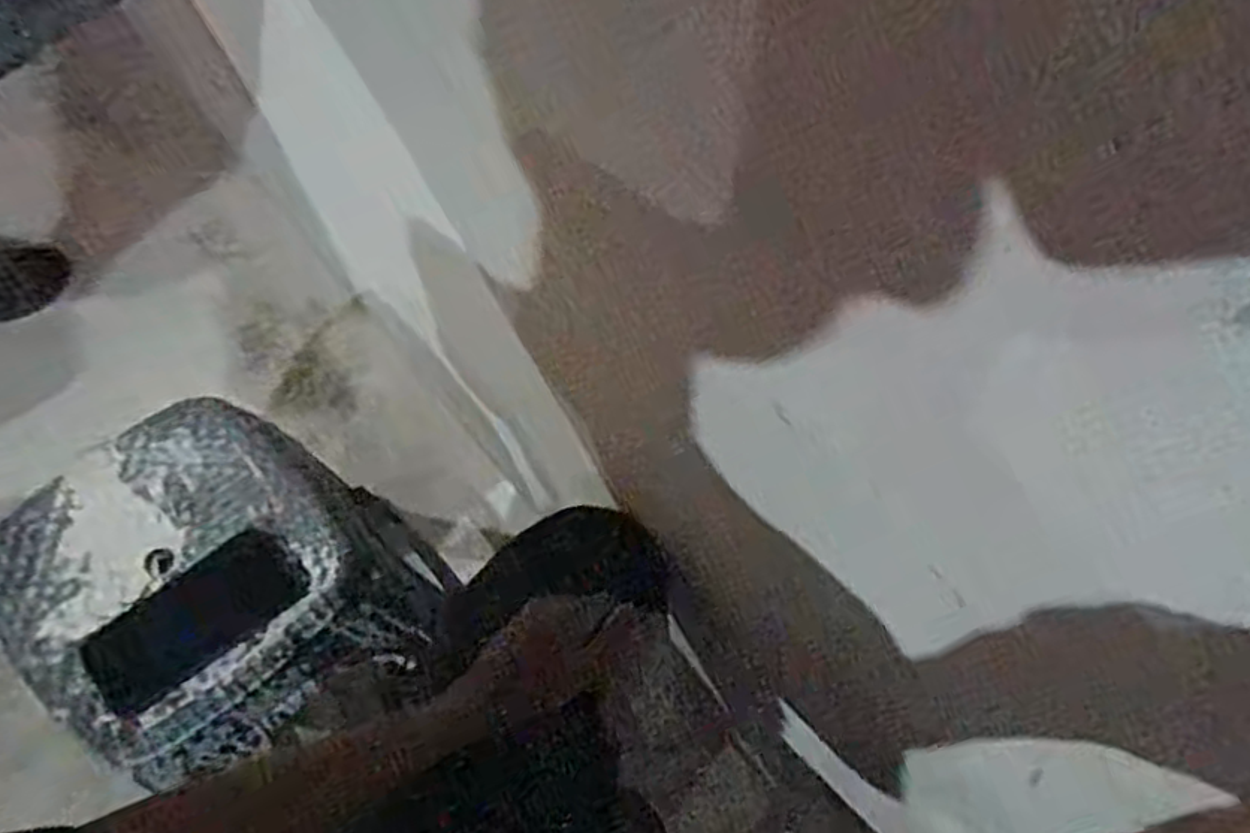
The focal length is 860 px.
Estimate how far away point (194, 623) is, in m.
0.72
